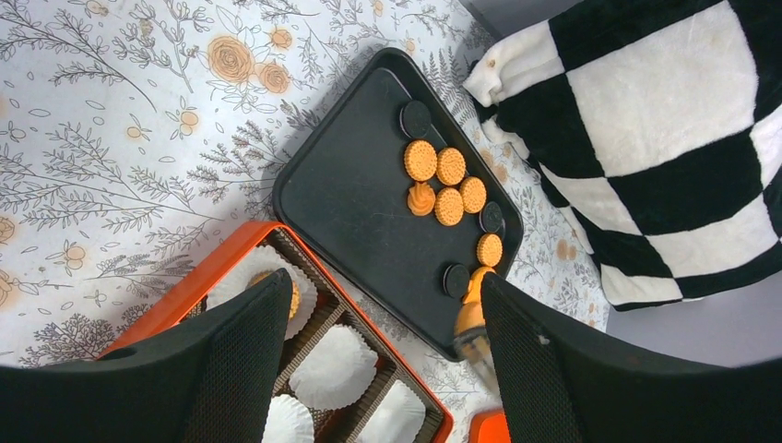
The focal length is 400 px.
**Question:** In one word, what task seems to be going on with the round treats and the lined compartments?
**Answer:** Packing

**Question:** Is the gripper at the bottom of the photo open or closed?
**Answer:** The gripper is open.

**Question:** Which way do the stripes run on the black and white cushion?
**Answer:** It's checkered, not striped.

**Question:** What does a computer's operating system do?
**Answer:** It manages the computer's hardware and lets other programs run.

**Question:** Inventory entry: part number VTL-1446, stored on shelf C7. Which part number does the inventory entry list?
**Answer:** VTL-1446

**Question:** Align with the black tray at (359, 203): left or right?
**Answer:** left

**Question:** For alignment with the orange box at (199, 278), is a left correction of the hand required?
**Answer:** yes

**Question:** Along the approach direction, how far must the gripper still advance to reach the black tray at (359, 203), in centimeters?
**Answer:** 21.6 cm

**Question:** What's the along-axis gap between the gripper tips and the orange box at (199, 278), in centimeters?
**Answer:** 8.1 cm

